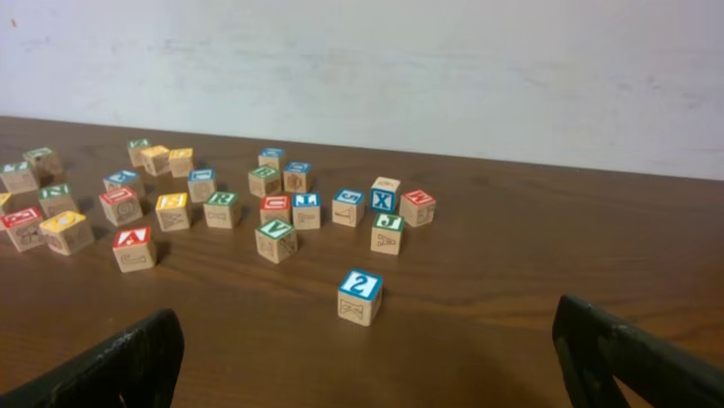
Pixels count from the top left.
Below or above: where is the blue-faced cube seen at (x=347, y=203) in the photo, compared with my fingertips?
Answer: above
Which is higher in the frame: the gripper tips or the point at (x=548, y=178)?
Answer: the point at (x=548, y=178)
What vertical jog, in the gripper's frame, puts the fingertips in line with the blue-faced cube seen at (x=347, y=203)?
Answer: down by 10.2 cm
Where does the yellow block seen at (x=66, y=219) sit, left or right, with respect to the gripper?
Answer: left
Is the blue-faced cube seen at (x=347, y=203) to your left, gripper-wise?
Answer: yes
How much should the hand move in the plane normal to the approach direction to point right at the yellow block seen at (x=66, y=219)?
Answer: left by 29.7 cm / down by 9.7 cm
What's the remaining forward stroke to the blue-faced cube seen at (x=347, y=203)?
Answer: 30.3 cm
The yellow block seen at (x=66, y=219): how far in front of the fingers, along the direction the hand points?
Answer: 25.3 cm
